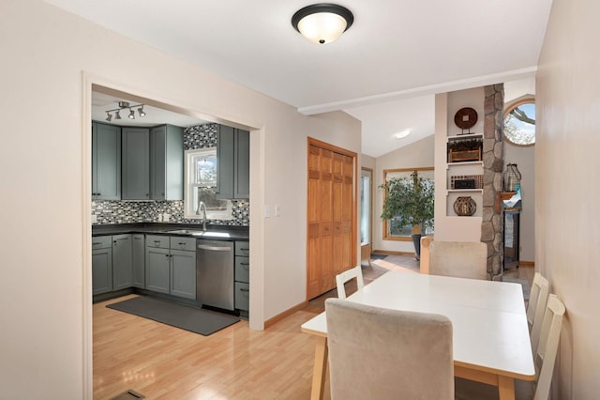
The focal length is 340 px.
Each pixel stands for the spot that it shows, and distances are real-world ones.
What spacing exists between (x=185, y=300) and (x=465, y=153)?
4236 millimetres

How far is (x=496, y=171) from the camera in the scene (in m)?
4.49

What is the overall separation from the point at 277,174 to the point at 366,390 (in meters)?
2.68

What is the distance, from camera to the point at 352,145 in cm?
536

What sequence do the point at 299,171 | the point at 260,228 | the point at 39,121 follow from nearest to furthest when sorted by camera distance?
the point at 39,121
the point at 260,228
the point at 299,171

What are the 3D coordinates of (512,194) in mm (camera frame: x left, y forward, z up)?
(-2996, 4766, 73)

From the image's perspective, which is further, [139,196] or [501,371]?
[139,196]

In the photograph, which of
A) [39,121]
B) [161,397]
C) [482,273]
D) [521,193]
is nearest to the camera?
[39,121]

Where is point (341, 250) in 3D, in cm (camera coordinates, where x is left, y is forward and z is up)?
(-64, 516, -77)

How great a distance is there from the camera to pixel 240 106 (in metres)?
3.19

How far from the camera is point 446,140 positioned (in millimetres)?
4832

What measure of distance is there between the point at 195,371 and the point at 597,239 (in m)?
2.63

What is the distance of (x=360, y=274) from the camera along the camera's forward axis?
2367 millimetres

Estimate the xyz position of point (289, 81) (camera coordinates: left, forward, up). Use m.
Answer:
(0.10, 3.09, 1.08)

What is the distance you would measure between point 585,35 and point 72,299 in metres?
2.69

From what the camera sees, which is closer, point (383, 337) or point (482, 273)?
point (383, 337)

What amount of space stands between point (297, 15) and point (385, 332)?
1738 mm

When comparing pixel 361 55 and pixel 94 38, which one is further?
pixel 361 55

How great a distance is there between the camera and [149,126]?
513cm

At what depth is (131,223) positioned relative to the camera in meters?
5.42

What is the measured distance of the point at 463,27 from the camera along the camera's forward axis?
210 centimetres

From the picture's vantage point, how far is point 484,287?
2.33 m

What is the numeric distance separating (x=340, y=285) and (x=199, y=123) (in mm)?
3790
